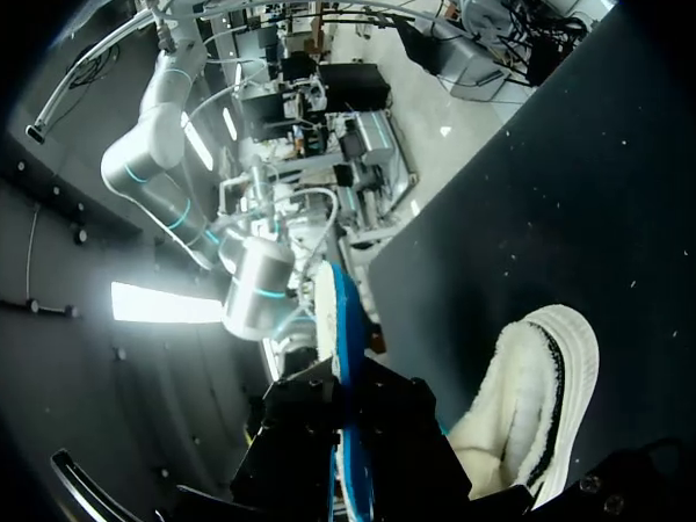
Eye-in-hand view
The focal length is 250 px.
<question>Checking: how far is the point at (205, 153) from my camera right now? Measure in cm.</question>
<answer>About 370.7 centimetres from the camera.</answer>
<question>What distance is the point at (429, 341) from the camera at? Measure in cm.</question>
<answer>Close to 37.9 centimetres.</answer>
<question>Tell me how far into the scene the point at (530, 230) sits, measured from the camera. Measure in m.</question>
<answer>It's 0.149 metres away.</answer>
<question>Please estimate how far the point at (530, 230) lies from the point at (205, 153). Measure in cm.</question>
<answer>Just about 493.8 centimetres.</answer>
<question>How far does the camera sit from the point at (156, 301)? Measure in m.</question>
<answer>Around 1.879 metres.</answer>
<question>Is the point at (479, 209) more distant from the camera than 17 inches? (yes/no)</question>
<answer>no</answer>
